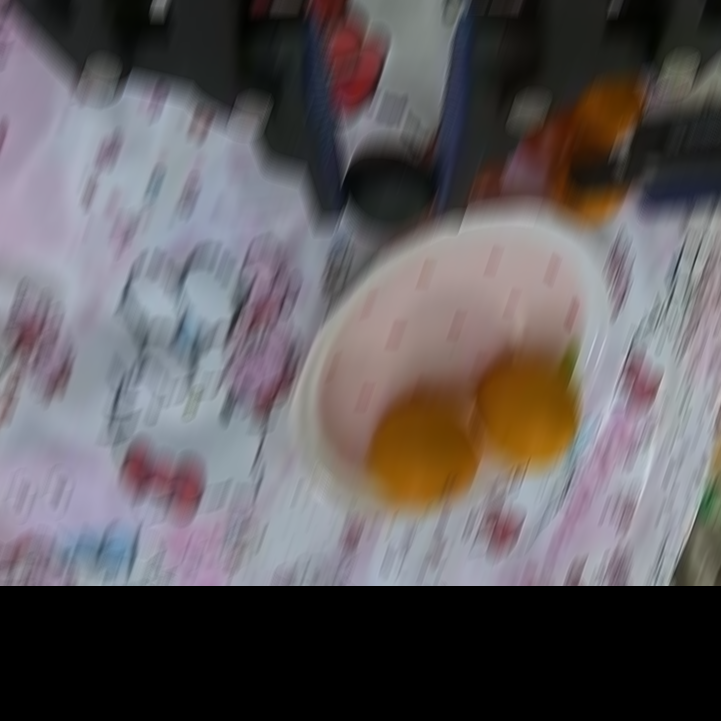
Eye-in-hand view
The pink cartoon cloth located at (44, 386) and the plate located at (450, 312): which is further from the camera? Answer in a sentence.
Of the pink cartoon cloth located at (44, 386) and the plate located at (450, 312), the more distant from the viewpoint is the plate.
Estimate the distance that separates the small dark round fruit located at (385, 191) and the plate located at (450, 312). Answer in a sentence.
Measured point to point, the small dark round fruit located at (385, 191) and the plate located at (450, 312) are 158 mm apart.
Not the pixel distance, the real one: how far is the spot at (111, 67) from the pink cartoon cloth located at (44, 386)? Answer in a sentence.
The estimated distance from the pink cartoon cloth located at (44, 386) to the spot at (111, 67) is 180 mm.
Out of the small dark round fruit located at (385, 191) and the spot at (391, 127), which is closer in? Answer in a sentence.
Out of the small dark round fruit located at (385, 191) and the spot at (391, 127), closest to the camera is the small dark round fruit located at (385, 191).
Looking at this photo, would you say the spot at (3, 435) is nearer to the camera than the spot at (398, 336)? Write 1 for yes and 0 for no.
1
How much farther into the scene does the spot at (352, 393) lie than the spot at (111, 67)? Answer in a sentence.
The spot at (352, 393) sits deeper in the scene than the spot at (111, 67), by 198 mm.
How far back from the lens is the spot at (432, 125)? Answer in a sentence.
The spot at (432, 125) lies at roughly 215 mm from the camera.
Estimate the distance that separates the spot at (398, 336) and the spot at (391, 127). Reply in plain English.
Straight-line distance, the spot at (398, 336) to the spot at (391, 127): 107 mm.
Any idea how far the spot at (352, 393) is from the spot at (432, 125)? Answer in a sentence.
Measured point to point, the spot at (352, 393) and the spot at (432, 125) are 143 mm apart.
